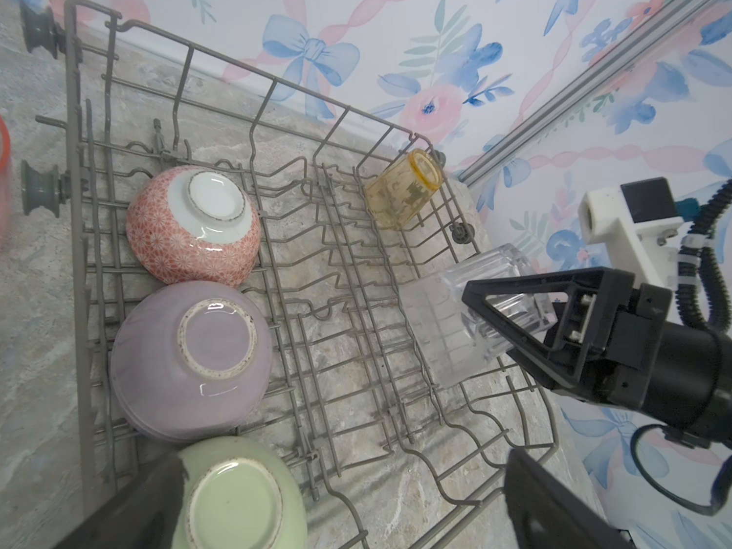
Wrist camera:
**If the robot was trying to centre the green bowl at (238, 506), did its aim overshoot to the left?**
No.

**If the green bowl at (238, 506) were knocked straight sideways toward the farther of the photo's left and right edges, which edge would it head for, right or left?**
Right.

